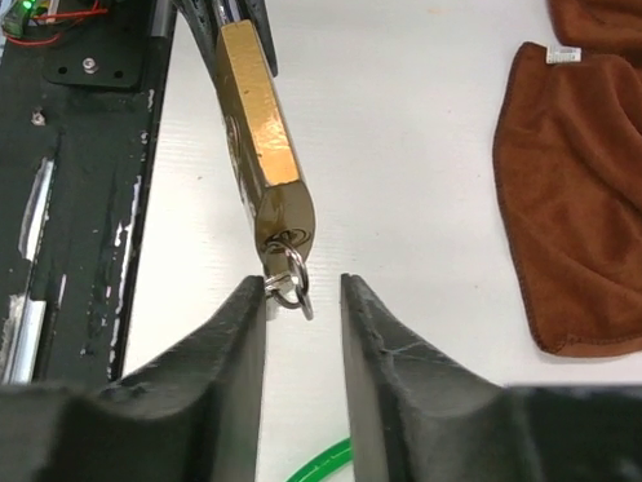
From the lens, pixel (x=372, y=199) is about 39.5 cm away.
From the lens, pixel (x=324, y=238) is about 38.4 cm away.
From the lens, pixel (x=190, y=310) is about 36.1 cm away.
